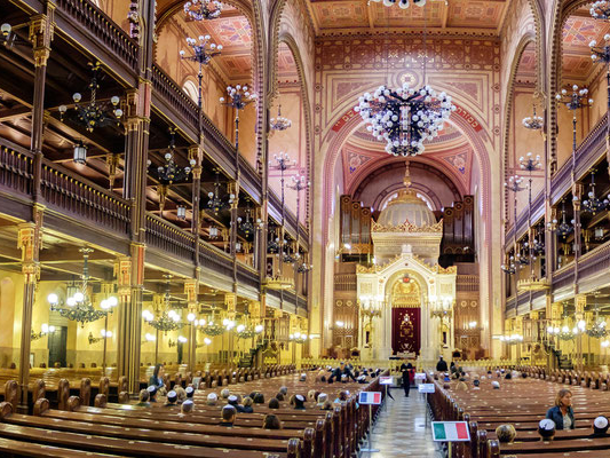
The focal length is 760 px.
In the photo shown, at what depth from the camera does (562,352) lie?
42417 millimetres

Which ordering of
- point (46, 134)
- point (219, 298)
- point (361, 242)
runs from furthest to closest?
point (361, 242) → point (219, 298) → point (46, 134)

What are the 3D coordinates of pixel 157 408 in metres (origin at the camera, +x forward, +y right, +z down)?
(13.12, -2.46, 3.02)

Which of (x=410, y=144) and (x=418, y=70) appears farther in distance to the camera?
(x=418, y=70)

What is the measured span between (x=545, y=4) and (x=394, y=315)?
76.9ft

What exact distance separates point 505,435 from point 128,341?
12.5 meters

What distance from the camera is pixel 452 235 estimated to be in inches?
2115

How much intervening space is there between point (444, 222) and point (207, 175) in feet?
93.1

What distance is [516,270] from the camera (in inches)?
1575

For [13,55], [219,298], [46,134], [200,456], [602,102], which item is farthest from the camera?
[602,102]

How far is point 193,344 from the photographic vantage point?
2385cm

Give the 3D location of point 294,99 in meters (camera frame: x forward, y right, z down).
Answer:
(44.41, -0.55, -7.51)

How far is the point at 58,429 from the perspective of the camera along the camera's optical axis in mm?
9265

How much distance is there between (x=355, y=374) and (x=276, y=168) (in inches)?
649

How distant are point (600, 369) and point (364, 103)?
13965 mm

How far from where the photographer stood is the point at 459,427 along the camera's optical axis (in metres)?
7.02

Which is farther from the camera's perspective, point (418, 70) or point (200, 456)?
point (418, 70)

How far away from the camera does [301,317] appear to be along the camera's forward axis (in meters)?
43.9

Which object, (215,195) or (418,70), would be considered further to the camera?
(418,70)

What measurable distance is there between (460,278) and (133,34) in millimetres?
32437

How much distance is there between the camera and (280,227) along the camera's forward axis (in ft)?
118

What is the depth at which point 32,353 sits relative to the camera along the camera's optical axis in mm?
30695

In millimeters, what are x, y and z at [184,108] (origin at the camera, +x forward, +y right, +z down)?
(23068, -3531, -3582)
